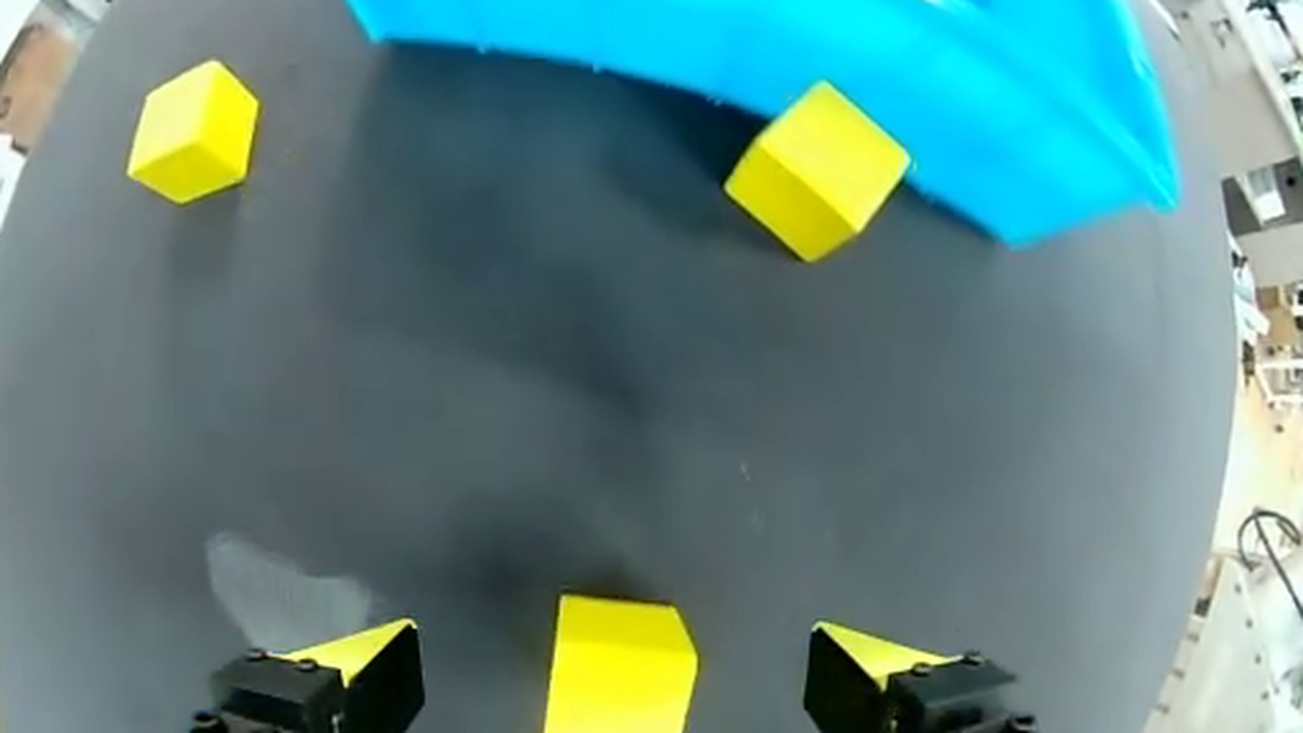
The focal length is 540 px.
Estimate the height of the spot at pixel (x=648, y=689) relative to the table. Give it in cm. It's 3.0 cm up.
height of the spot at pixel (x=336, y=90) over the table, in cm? Its height is 0.0 cm.
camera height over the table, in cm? It's 13.2 cm up.
